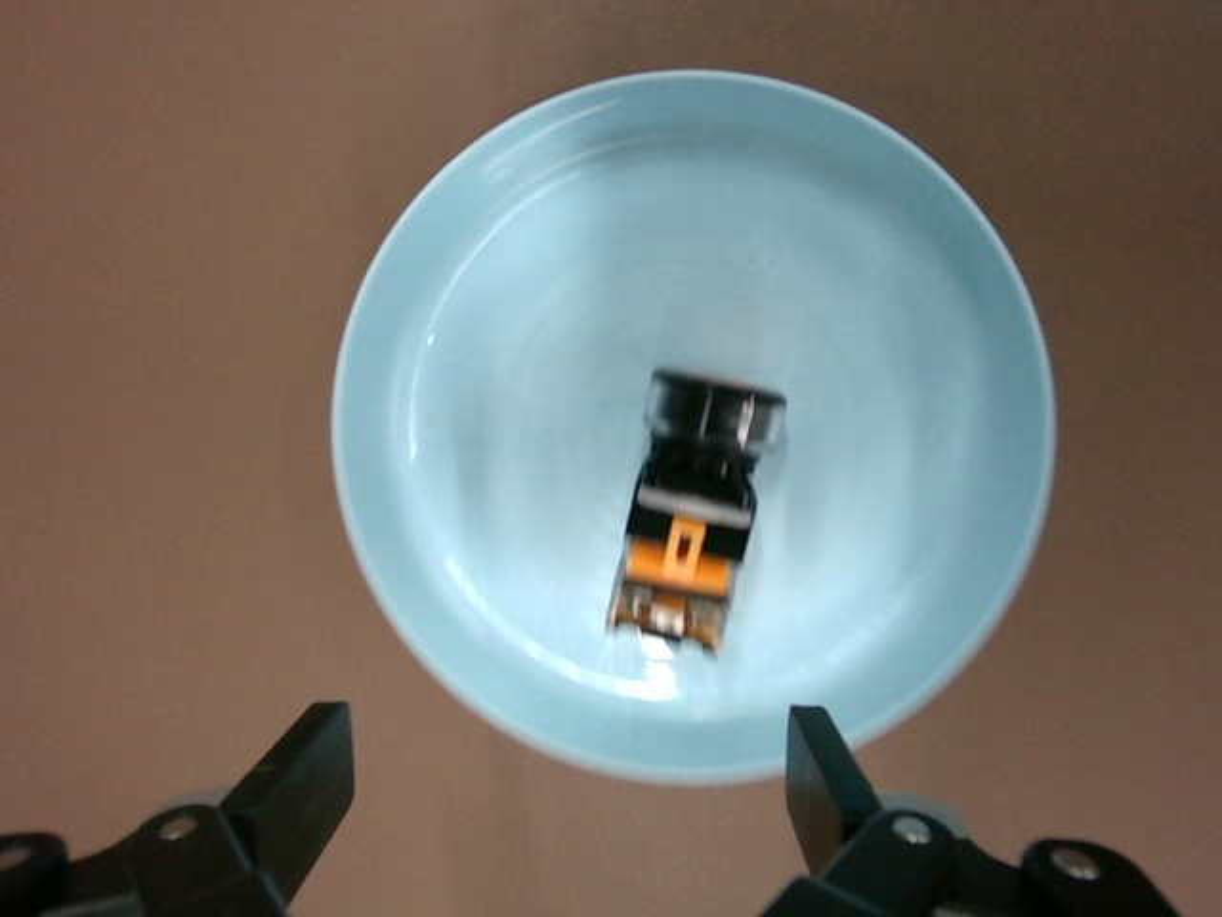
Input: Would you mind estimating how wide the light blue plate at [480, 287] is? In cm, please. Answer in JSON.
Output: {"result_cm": 18.6}
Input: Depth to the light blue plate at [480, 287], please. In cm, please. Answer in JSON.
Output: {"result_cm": 20.1}
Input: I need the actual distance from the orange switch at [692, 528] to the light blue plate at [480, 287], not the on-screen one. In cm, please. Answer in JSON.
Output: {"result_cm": 8.7}
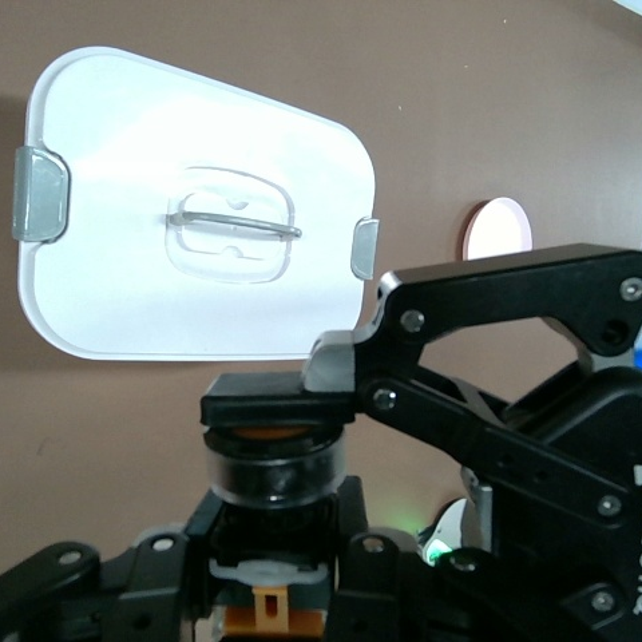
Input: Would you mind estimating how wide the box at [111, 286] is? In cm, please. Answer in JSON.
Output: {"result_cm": 32.5}
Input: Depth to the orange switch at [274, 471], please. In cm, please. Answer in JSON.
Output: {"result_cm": 11.6}
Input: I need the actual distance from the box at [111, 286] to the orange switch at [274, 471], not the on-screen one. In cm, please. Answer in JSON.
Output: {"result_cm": 32.8}
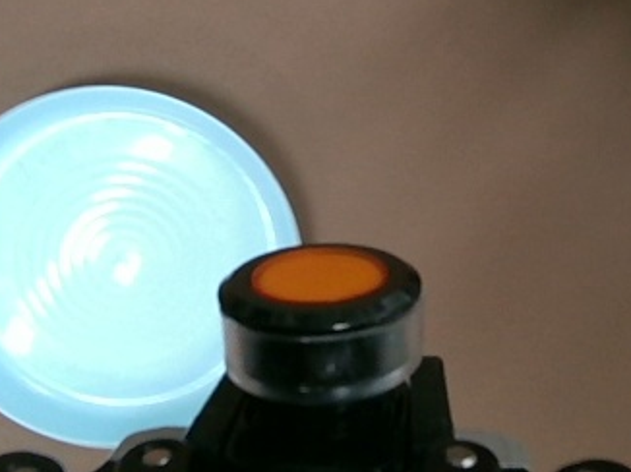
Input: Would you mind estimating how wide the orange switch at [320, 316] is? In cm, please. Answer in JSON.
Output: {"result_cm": 3.2}
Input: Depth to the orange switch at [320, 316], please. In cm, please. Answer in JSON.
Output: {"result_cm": 11.9}
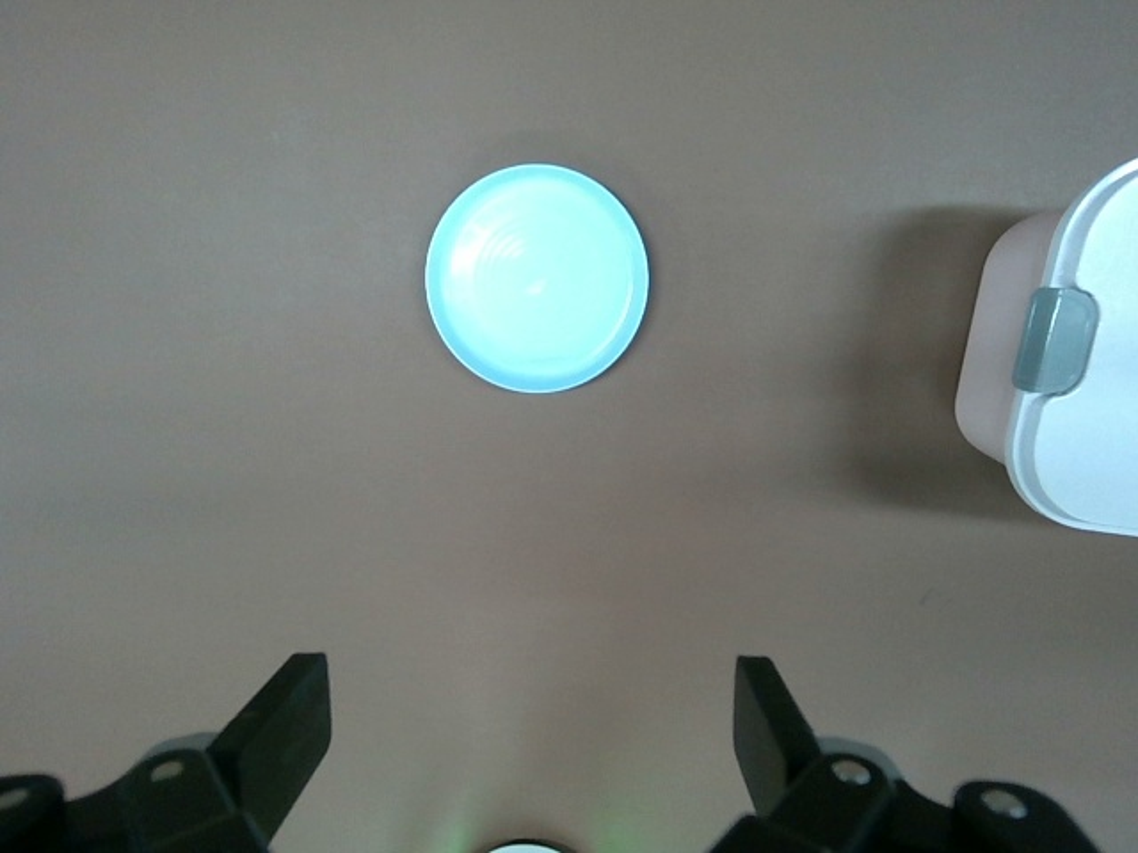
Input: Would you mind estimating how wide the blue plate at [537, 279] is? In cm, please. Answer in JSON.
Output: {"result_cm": 18.7}
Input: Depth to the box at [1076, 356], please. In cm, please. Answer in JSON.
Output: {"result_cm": 42.1}
